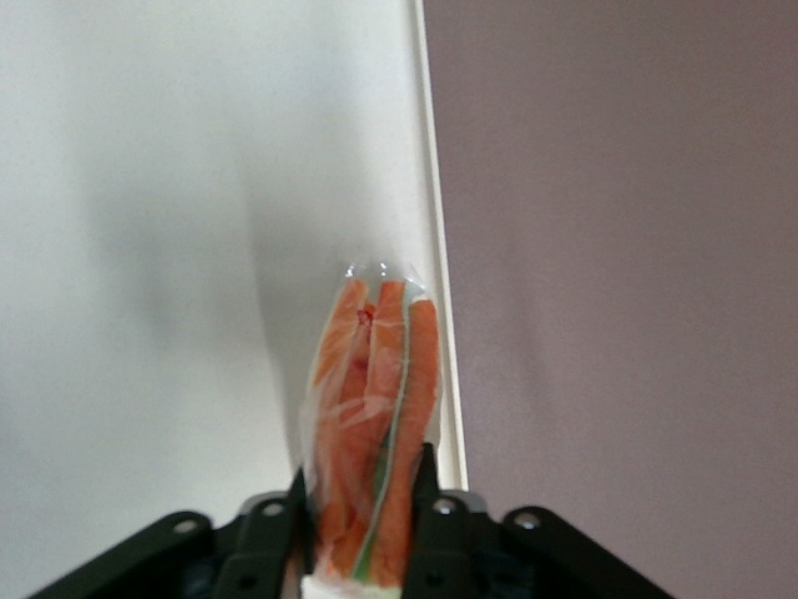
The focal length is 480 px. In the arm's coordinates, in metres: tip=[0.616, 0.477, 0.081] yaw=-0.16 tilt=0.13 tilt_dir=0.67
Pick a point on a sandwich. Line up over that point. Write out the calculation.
Sandwich: pixel (372, 412)
Spot straight below the gripper: (374, 465)
Gap right in the image ≈ 0.000 m
Gap up in the image ≈ 0.020 m
Image right, in the arm's axes = (cos(yaw), sin(yaw)) = (cos(-0.16), sin(-0.16)) = (0.987, -0.159)
Image up, in the arm's axes = (-sin(yaw), cos(yaw)) = (0.159, 0.987)
Move = gap right × image right + gap up × image up = 0.000 × (0.987, -0.159) + 0.020 × (0.159, 0.987) = (0.003, 0.020) m
Goal = tip + move = (0.616, 0.477) + (0.003, 0.020) = (0.619, 0.497) m
Distance to move = √(0.003² + 0.020²) = 0.02022 m
Lined up before moving (within 0.02 m)? 0.02022 ≥ 0.02, so no
